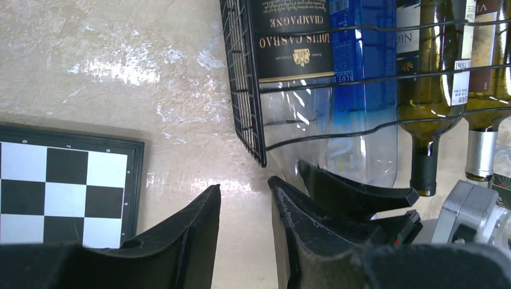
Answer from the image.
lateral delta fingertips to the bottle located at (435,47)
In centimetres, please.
right 19
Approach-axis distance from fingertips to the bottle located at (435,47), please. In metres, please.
0.17
